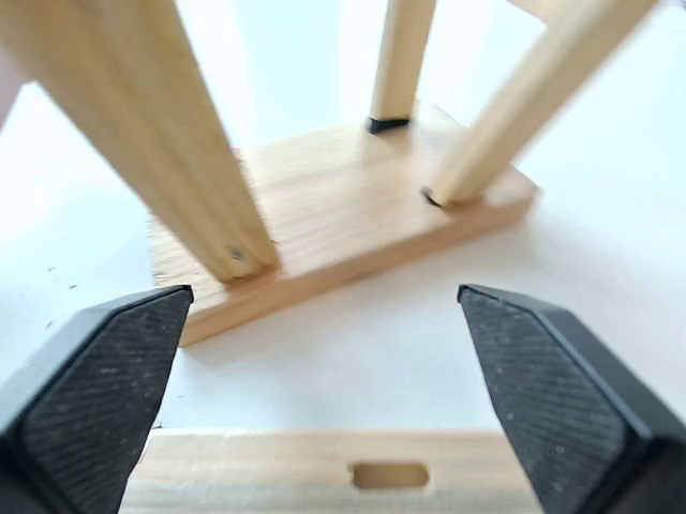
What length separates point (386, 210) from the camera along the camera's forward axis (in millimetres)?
199

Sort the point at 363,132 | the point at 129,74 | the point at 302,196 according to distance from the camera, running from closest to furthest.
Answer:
the point at 129,74 < the point at 302,196 < the point at 363,132

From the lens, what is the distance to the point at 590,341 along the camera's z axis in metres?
0.061

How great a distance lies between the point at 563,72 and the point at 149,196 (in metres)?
0.165

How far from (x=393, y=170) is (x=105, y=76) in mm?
172

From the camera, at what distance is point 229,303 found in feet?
0.544

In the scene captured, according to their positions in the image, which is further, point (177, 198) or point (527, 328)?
point (177, 198)

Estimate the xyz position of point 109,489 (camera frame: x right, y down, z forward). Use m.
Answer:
(-0.044, 0.042, 0.064)

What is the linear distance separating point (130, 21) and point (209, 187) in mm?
53

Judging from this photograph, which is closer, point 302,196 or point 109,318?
point 109,318

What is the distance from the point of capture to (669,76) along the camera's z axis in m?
0.335

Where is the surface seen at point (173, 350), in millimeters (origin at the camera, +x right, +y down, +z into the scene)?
(-45, 21, 92)

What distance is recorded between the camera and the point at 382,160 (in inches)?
9.02

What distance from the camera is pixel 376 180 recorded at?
0.216 metres

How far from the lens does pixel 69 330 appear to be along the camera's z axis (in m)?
0.064

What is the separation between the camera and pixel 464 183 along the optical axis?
18.3 centimetres

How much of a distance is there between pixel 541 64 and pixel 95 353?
0.175m

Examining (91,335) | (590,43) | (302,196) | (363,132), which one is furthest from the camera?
(363,132)

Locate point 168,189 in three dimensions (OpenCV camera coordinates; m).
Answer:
(-0.057, -0.030, 0.114)

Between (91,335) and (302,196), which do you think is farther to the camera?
(302,196)

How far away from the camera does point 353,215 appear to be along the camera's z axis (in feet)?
0.645

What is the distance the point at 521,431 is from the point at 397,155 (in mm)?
199

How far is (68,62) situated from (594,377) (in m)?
0.128
